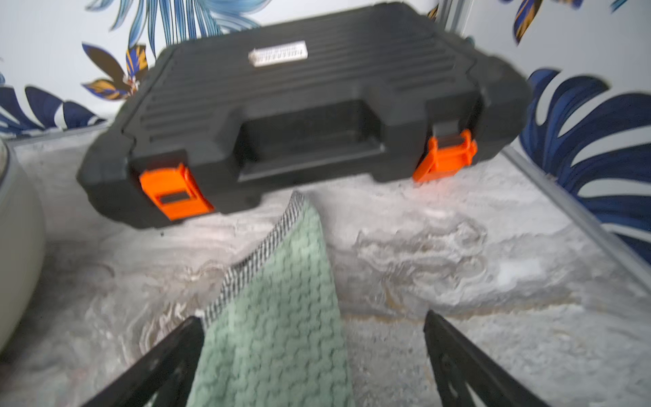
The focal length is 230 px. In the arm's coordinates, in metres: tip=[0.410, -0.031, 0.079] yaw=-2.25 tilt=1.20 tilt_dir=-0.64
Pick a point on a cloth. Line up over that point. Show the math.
Cloth: at (274, 359)
Where the gripper would land: (325, 355)
Gap right in the picture: about -0.031 m
Gap up in the picture: about -0.002 m
Picture right, in the arm's axes = (cos(yaw), sin(yaw)) = (cos(-2.25), sin(-2.25)) = (-0.628, -0.778)
Picture up, in the arm's axes = (-sin(yaw), cos(yaw)) = (0.778, -0.628)
Move = gap right * picture right + gap up * picture up = -0.031 * (-0.628, -0.778) + (-0.002) * (0.778, -0.628) = (0.018, 0.025) m
Target = tip + move = (0.410, -0.031) + (0.018, 0.025) = (0.428, -0.006) m
Length of the move = sqrt(0.018^2 + 0.025^2) = 0.031 m
Lined up before moving (within 0.02 m)? 0.031 >= 0.02, so no
